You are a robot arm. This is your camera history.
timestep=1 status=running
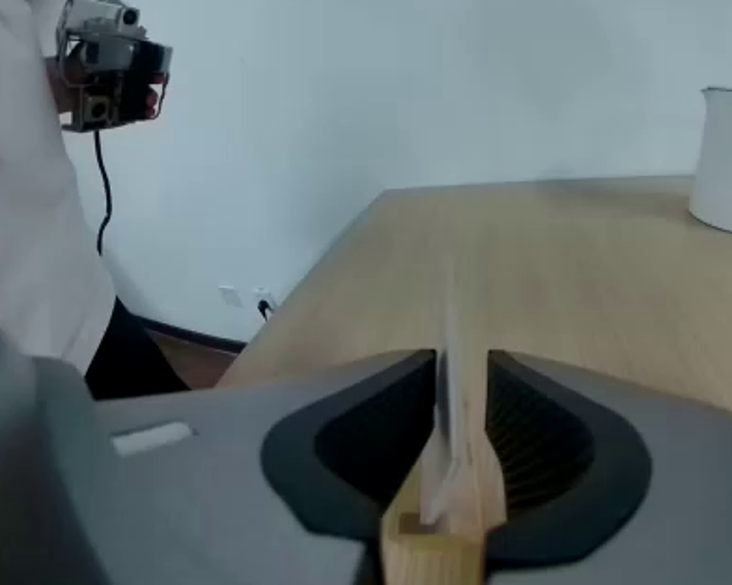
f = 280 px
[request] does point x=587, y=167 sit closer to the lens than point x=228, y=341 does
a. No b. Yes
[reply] b
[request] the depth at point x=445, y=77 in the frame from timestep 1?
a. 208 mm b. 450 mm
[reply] b
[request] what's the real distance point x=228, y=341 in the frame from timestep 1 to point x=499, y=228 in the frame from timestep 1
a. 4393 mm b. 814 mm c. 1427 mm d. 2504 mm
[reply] c
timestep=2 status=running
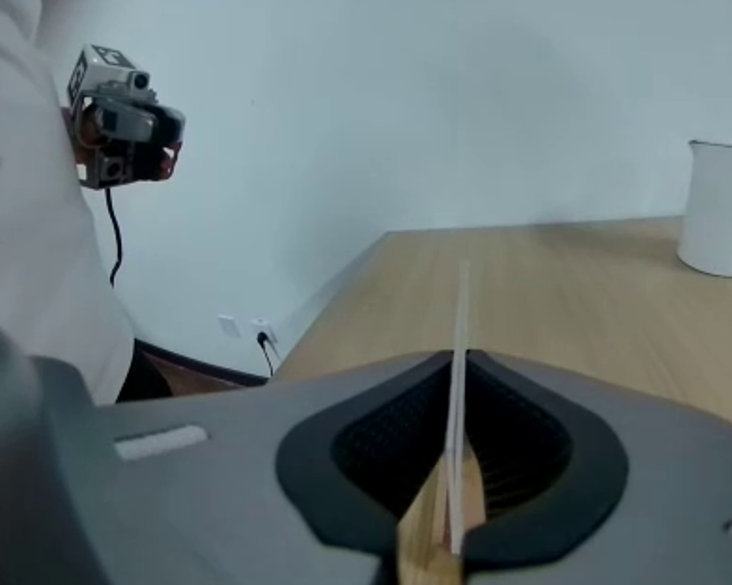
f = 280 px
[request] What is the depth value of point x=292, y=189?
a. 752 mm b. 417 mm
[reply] a
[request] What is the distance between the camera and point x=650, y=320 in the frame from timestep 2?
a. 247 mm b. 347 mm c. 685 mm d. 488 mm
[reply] a
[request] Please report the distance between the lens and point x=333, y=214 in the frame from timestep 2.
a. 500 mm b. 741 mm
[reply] b
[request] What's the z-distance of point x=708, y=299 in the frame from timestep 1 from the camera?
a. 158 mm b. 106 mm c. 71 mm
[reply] a
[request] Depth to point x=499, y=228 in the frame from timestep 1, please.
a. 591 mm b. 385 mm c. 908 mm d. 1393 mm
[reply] b
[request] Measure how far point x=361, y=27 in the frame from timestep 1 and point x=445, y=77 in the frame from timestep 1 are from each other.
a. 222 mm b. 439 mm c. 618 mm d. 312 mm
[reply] a
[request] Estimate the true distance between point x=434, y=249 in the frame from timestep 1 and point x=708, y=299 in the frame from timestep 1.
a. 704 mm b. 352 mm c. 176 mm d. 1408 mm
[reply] b
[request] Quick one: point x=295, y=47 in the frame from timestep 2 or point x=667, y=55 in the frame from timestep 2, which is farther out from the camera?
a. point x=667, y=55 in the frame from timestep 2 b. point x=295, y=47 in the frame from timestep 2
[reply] b
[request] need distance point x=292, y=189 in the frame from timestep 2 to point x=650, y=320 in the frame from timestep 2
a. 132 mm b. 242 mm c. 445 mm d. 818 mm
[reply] d
